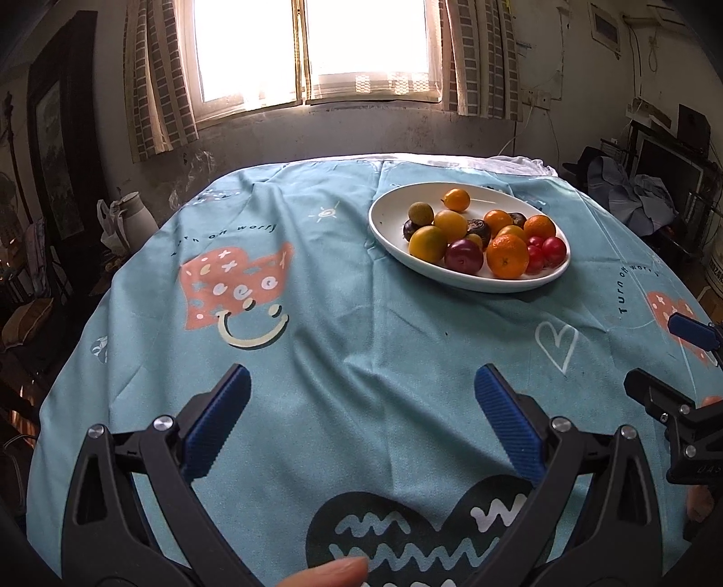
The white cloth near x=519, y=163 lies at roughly 0.627 m from the camera.
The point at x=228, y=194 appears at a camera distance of 0.500 m.
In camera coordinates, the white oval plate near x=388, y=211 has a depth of 0.358 m.
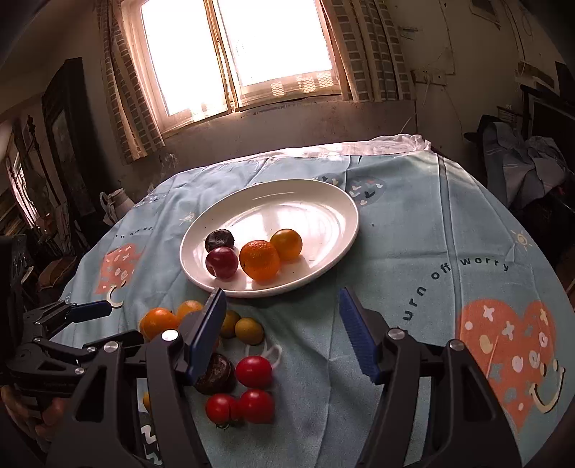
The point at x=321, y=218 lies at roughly 0.320 m from the camera.
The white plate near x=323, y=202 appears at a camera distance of 0.342 m.
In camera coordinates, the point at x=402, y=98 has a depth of 0.698 m.
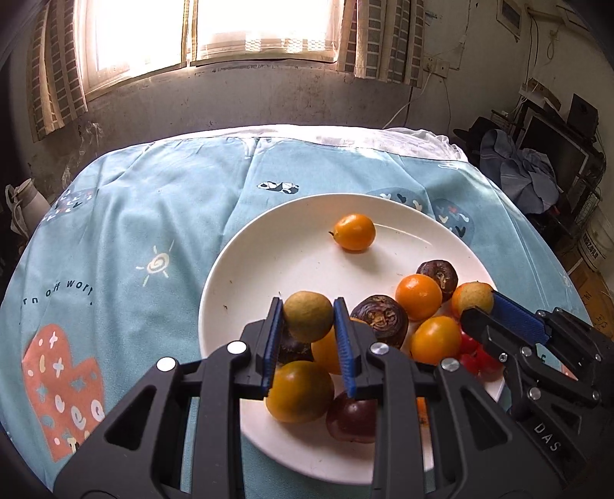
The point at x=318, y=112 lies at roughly 0.853 m from the camera.
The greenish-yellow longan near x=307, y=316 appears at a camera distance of 0.109 m.
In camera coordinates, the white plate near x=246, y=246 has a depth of 0.192 m.
